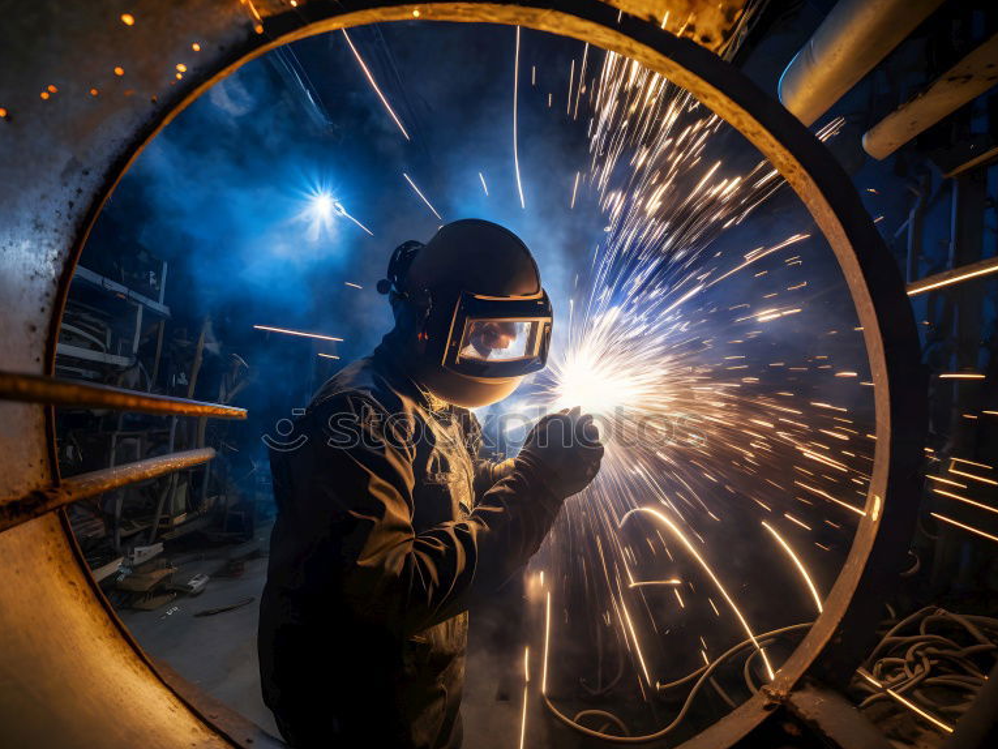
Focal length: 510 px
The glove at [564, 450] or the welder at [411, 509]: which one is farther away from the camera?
Seen from the camera, of the glove at [564, 450] and the welder at [411, 509] the further one is the glove.
